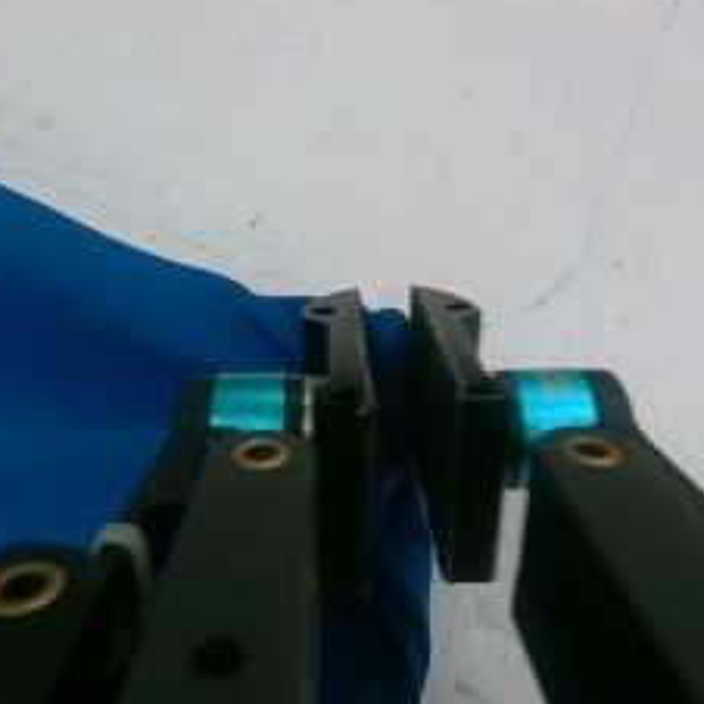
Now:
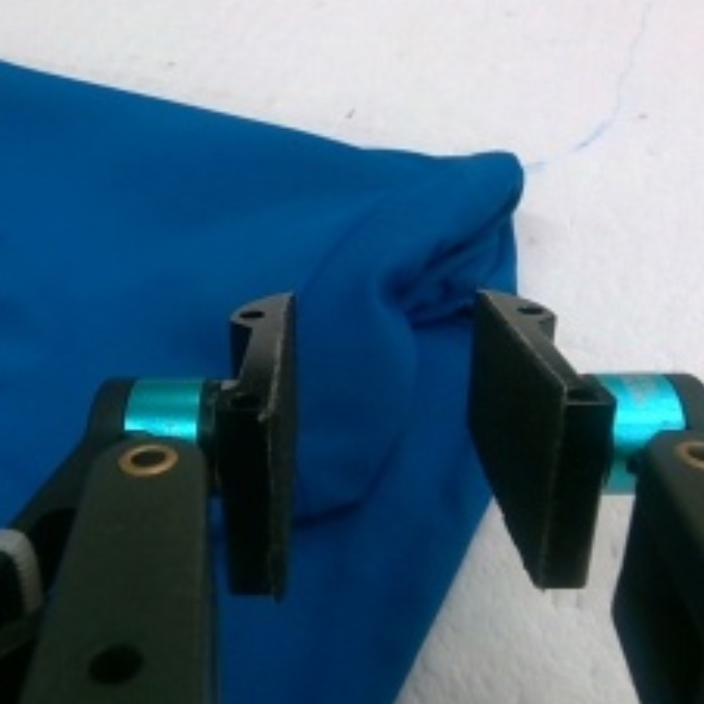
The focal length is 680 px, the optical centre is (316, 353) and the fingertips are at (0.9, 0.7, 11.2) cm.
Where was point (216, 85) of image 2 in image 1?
[92, 156]
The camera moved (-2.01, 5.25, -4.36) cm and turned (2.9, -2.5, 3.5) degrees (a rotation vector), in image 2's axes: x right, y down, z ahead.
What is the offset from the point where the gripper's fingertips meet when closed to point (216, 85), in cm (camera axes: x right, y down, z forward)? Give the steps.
In image 1: (92, 156)
Lens distortion: small
Without the rotation = (92, 156) rotated by (-2.9, 2.5, -3.5) degrees = (117, 208)
Disparity in y = 208 − 85 = 123 px
Pixels from centre = 208 − 353 = -145 px
Depth = (focal length × move down − pixels from centre × move ahead) / disparity = (680 × 5.25 − (-145) × (-4.36)) / 123 = (3570 − 632.2) / 123 = 2937.8 / 123 = 23.9 cm
Right of the camera = (x − centre x) × depth / focal length = (216 − 316) × 23.9 / 680 = -3.5 cm
Down from the camera = (y − centre y) × depth / focal length = (85 − 353) × 23.9 / 680 = -9.4 cm
Offset = (right, down, depth) − fingertips = (-3.5, -9.4, 23.9) − (0.9, 0.7, 11.2) = (-4.4, -10.1, 12.7) cm
Between the fingers? no
